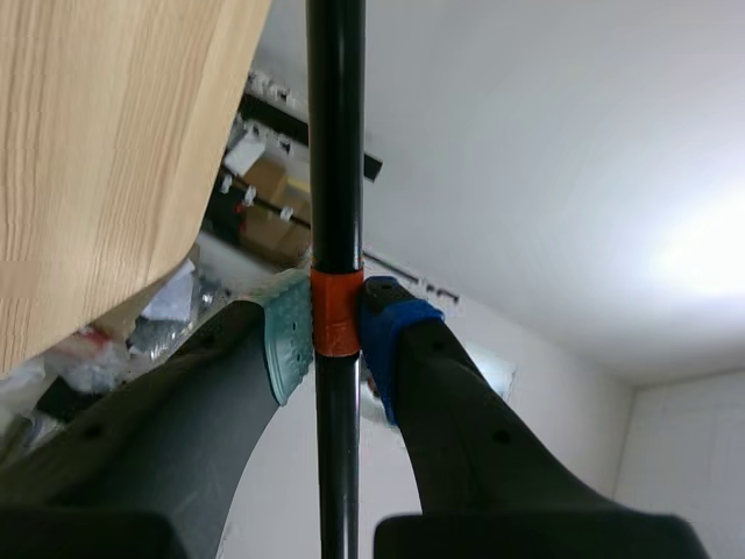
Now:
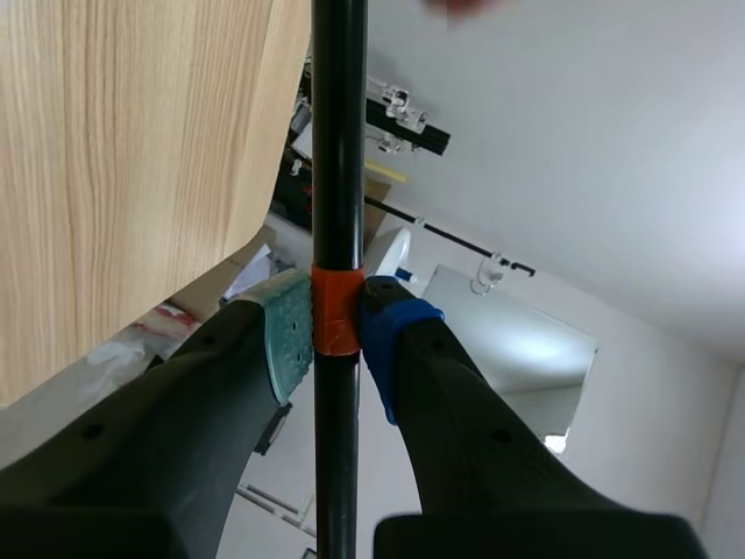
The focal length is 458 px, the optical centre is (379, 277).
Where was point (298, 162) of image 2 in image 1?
[229, 179]
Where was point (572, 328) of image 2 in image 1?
[492, 353]
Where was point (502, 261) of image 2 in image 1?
[428, 287]
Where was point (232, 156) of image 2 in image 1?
[162, 182]
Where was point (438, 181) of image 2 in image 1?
[369, 205]
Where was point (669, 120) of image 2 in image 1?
[580, 165]
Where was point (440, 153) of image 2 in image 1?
[372, 179]
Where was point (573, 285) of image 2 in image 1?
[493, 311]
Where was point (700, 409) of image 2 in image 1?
[603, 428]
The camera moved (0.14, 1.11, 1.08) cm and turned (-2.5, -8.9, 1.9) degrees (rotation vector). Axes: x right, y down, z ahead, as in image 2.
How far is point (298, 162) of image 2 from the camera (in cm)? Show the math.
In image 1: (229, 179)
Lens distortion: small
With the camera's turn undone = (229, 179) rotated by (2.5, 8.9, -1.9) degrees = (300, 166)
Disparity in y = 166 − 162 = 4 px, too small to triangulate
Estimated depth ≈ 173.1 cm
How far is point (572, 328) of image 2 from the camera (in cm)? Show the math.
In image 1: (492, 353)
Lens distortion: small
With the camera's turn undone = (492, 353) rotated by (2.5, 8.9, -1.9) degrees = (572, 331)
Disparity in y = 331 − 328 = 3 px, too small to triangulate
Estimated depth ≈ 234.6 cm
